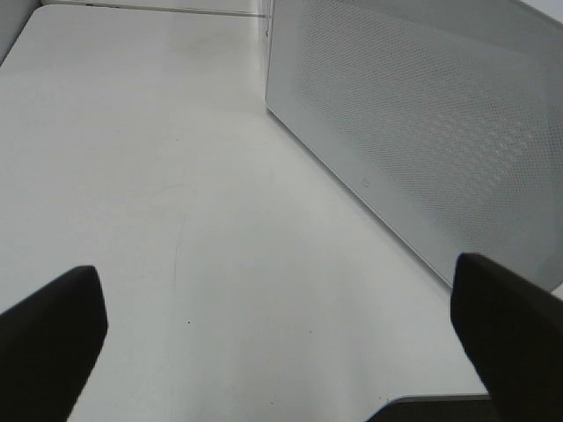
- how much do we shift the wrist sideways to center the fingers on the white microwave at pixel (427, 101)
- Right 11.5 cm
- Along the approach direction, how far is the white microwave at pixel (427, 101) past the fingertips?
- 23.2 cm
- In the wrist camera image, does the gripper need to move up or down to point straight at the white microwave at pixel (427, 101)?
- Up
